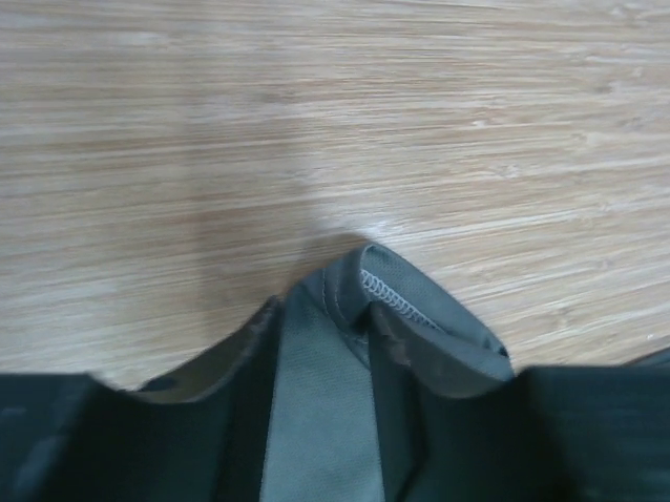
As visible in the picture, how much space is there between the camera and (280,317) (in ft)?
0.470

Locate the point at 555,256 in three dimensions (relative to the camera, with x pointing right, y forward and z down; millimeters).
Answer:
(106, 196, 3)

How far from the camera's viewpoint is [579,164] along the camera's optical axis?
189 millimetres

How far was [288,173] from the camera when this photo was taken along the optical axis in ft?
0.478

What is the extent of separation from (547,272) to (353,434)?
4.66 inches

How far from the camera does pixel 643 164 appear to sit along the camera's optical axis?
0.203 metres

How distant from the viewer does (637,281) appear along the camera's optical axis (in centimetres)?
22.0

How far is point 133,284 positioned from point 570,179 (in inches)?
7.45

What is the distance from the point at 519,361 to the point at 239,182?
0.159 meters

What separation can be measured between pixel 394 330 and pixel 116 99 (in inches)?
4.20

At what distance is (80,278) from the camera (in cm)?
13.1

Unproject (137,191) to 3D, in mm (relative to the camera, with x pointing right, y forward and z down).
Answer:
(-63, 131, -19)

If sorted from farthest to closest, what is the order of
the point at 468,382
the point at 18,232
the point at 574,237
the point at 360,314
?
the point at 574,237 → the point at 360,314 → the point at 18,232 → the point at 468,382

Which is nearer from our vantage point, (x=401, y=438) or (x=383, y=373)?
(x=401, y=438)

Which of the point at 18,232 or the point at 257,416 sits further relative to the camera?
the point at 18,232

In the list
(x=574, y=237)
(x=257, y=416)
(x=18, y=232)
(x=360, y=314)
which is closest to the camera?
(x=257, y=416)

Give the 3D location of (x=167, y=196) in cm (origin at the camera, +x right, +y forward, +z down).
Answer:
(-5.5, 13.4, -1.8)

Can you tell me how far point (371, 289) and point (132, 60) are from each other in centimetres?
11.0

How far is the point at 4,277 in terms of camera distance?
124mm

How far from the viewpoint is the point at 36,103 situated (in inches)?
4.63

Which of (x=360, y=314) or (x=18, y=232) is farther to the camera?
(x=360, y=314)

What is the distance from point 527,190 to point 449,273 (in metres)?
0.052

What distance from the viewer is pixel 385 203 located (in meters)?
0.161
